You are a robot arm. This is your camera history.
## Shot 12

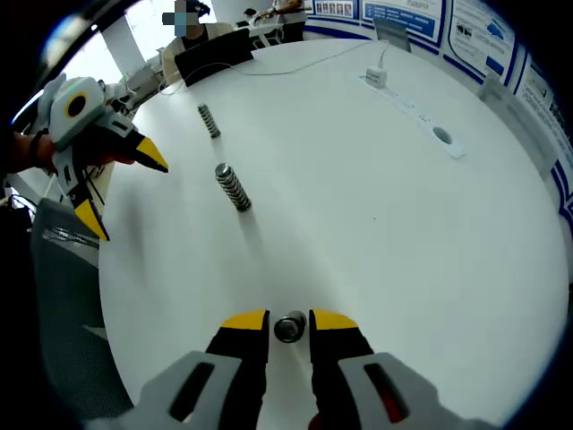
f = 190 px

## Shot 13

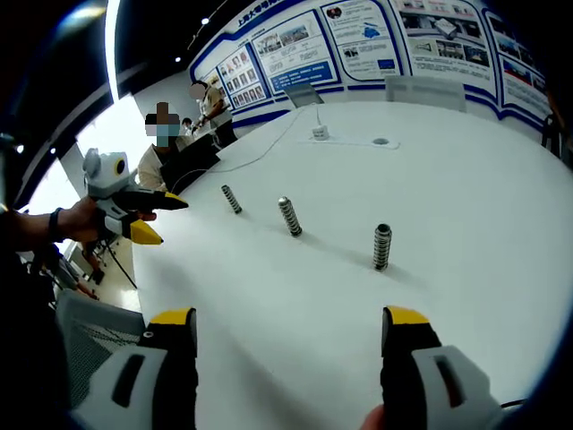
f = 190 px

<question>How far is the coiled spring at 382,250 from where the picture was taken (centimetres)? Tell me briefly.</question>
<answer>Close to 16 cm.</answer>
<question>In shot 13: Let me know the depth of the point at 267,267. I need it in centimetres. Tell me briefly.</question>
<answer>About 23 cm from the camera.</answer>
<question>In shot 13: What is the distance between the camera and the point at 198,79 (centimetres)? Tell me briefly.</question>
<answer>Somewhere near 304 cm.</answer>
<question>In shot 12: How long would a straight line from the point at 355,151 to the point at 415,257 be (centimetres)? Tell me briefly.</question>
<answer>About 13 cm.</answer>
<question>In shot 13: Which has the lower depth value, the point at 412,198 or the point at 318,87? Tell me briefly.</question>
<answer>Looks like the point at 412,198.</answer>
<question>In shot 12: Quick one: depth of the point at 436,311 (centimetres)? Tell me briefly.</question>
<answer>Somewhere near 12 cm.</answer>
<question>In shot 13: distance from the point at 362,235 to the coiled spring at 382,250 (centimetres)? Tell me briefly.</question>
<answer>Roughly 6 cm.</answer>
